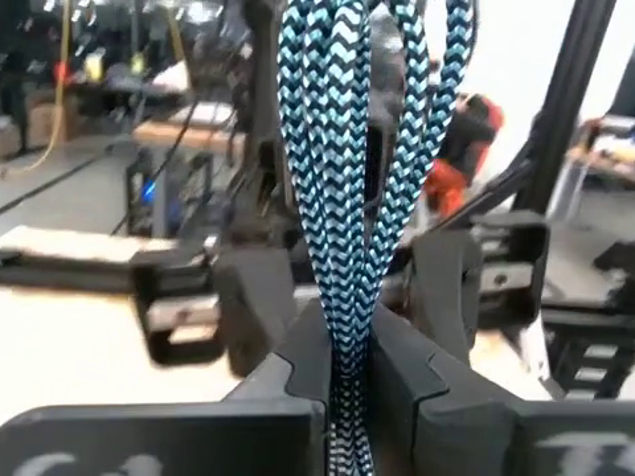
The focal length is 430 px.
Compute the norm of the vector from point 61,72 to point 343,106.
A. 7.0 m
B. 4.3 m
-> B. 4.3 m
how far away is point 61,72 from the camera in this shot
A. 2.0 m
B. 3.5 m
-> B. 3.5 m
Where along the depth axis is point 87,228, counting from the camera?
A. 5.5 m
B. 2.7 m
-> B. 2.7 m
Give the depth of point 101,20 relative to the camera.
A. 1.7 m
B. 16.8 m
C. 3.7 m
D. 7.9 m
-> C. 3.7 m
Determine whether point 300,177 is located at a distance greater than 0.2 m from the camera.
A. Yes
B. No
-> B. No
